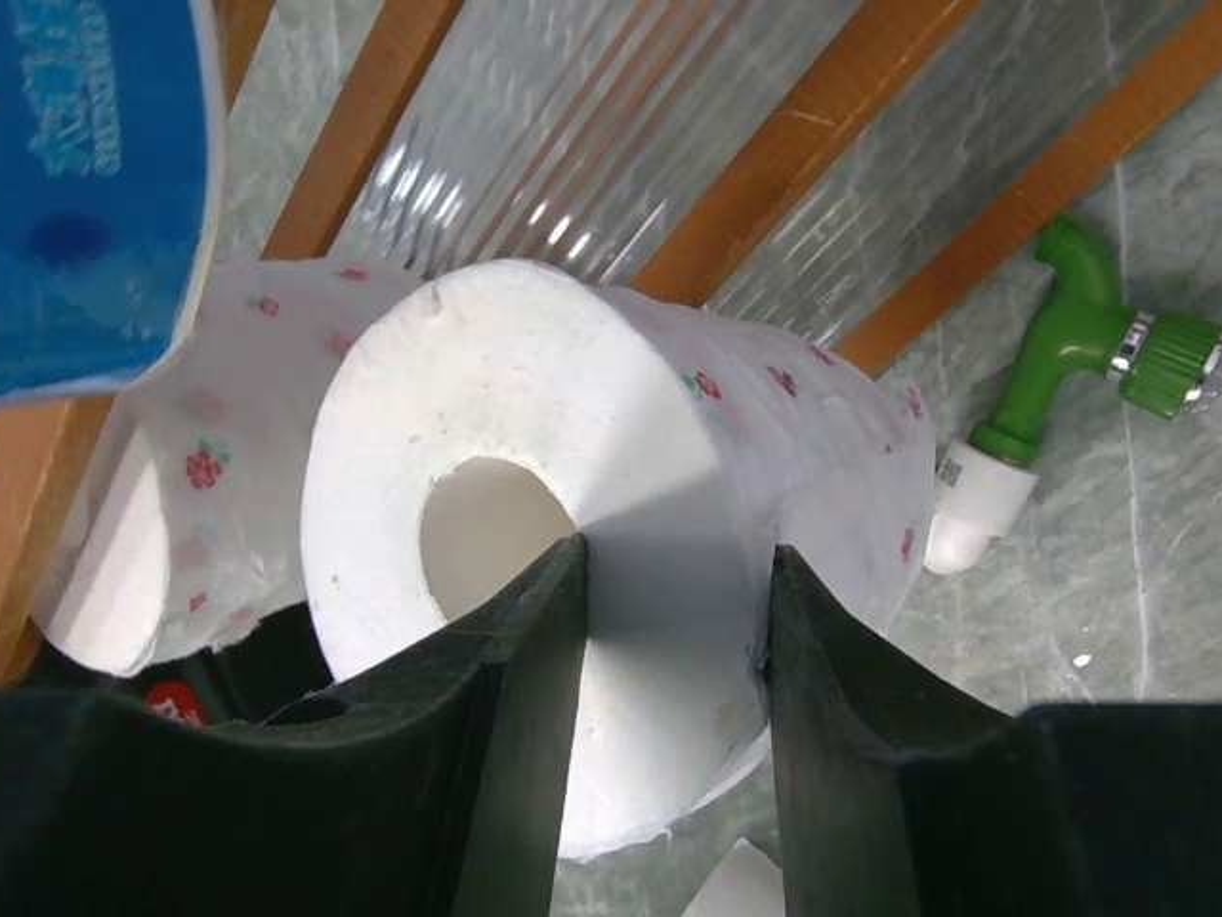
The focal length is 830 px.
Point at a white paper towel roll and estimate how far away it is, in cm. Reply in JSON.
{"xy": [176, 568], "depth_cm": 20.4}
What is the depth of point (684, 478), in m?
0.13
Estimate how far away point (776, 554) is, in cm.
13.5
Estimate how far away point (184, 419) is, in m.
0.20
